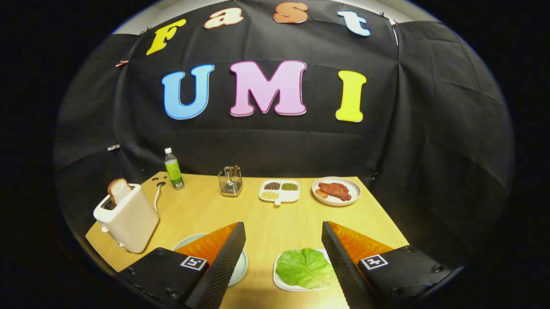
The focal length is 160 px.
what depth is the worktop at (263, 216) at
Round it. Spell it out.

Forty-nine centimetres.

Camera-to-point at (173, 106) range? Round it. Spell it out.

Seventy-three centimetres.

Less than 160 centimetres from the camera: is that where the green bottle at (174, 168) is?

Yes.

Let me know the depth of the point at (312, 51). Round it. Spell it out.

Sixty-four centimetres.

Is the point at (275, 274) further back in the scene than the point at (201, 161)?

No.

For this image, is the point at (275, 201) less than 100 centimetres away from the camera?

Yes.

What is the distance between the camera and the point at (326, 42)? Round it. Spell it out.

Sixty-two centimetres.

